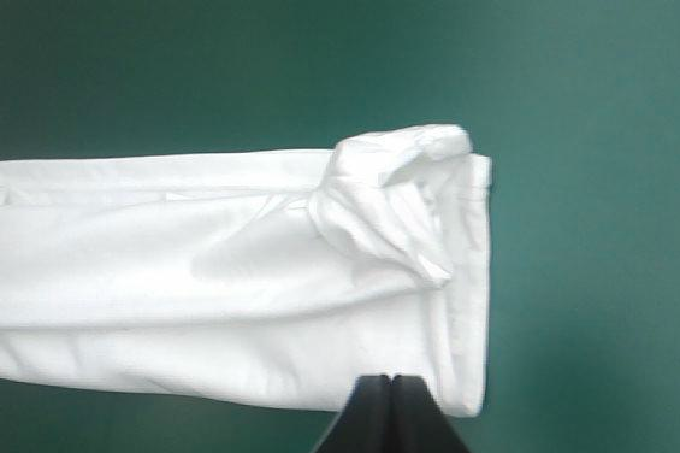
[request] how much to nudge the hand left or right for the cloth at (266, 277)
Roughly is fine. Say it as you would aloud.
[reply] seven centimetres to the left
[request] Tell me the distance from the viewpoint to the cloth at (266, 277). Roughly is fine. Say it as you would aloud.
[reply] thirty-four centimetres
